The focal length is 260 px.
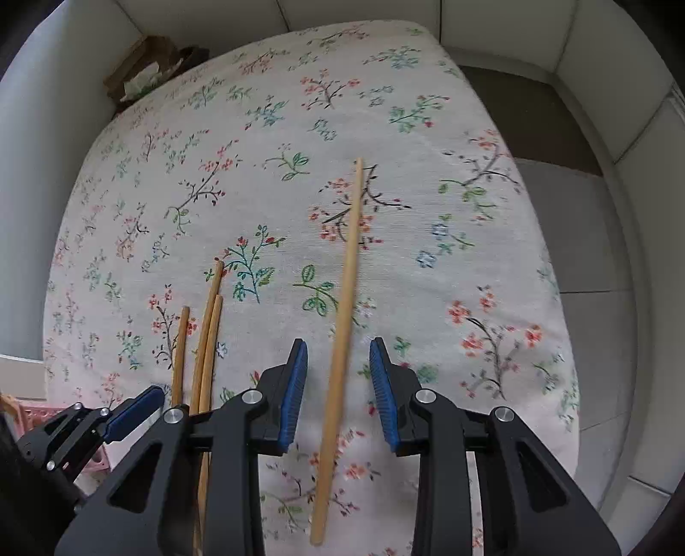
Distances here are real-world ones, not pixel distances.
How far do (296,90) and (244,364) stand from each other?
214 millimetres

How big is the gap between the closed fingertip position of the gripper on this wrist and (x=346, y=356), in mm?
3

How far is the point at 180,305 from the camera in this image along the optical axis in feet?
0.51

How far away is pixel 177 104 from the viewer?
0.21 metres

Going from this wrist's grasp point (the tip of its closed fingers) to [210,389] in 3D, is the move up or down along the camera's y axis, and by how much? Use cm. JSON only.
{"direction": "down", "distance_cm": 2.9}

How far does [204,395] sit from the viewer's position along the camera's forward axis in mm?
137

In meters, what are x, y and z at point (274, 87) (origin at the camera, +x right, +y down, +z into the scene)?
(-0.057, -0.177, 0.185)

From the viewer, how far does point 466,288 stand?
0.12 m

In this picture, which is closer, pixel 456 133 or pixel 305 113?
pixel 456 133

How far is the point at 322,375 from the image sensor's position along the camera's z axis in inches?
5.15

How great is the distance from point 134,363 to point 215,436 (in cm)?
16.4

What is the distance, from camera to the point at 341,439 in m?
0.12

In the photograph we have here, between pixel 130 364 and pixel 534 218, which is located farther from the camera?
pixel 130 364

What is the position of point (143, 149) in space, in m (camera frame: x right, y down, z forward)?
(-0.224, -0.154, 0.211)

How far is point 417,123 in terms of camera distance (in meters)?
0.15

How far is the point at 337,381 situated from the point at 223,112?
242mm

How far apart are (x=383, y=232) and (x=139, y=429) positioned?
0.23 meters

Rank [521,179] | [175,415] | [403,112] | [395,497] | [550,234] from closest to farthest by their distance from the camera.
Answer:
[175,415] → [395,497] → [521,179] → [403,112] → [550,234]

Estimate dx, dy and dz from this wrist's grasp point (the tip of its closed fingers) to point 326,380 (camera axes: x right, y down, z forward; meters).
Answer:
(-0.007, 0.013, 0.001)

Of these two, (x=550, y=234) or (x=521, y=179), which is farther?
(x=550, y=234)

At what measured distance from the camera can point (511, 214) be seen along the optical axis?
0.13 meters

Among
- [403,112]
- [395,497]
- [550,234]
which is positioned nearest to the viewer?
[395,497]

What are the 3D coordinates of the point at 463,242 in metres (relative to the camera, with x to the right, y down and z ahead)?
(0.068, -0.022, 0.130)

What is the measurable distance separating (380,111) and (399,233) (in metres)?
0.10

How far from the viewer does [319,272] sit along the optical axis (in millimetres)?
143

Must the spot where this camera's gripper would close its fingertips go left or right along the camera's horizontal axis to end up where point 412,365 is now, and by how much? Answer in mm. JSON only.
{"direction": "right", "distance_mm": 36}

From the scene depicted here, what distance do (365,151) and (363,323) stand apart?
0.11 meters
